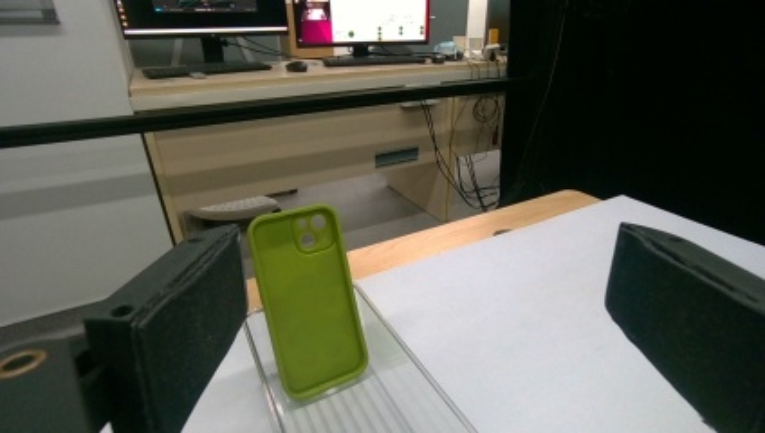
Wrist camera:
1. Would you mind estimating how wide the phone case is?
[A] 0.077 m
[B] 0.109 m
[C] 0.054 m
[A] 0.077 m
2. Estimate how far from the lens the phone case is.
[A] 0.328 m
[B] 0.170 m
[A] 0.328 m
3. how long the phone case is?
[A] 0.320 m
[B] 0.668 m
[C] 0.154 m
[C] 0.154 m
